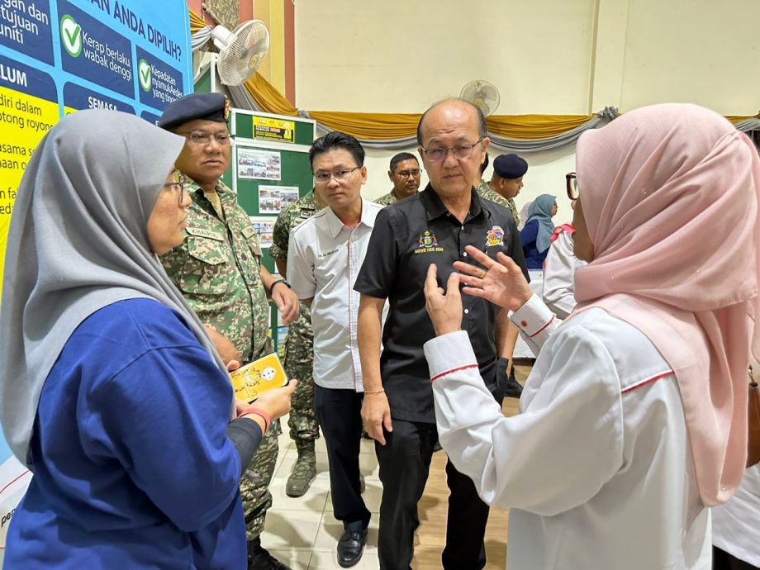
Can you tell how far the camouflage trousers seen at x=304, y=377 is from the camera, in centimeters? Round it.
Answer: Its depth is about 218 centimeters.
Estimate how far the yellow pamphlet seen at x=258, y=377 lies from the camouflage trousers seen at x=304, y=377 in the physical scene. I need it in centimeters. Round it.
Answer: About 104 centimeters.
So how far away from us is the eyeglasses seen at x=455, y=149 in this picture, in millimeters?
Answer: Approximately 1354 millimeters.
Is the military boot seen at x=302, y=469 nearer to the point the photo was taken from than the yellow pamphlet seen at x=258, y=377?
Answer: No
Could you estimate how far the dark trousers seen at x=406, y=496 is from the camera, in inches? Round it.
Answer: Estimated at 56 inches.
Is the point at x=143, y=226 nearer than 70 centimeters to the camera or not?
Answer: No
